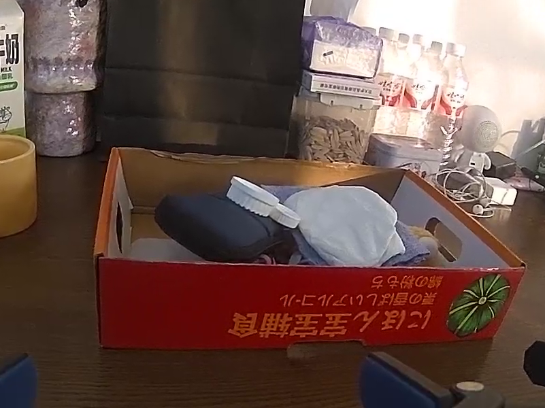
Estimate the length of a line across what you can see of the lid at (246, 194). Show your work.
Physical span ≈ 3.8 cm
Edge pixels: (229, 186), (273, 208)
Span in the image = √((273 − 229)² + (208 − 186)²) = 49 px
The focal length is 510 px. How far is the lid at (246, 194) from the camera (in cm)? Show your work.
Depth = focal length × physical span ÷ span in the image = 510 × 3.8 ÷ 49 = 39.6 cm
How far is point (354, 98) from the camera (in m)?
0.643
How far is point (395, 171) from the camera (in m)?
0.543
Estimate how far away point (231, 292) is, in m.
0.319
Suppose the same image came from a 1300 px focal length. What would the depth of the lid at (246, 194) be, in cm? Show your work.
Depth = focal length × physical span ÷ span in the image = 1300 × 3.8 ÷ 49 = 100.8 cm
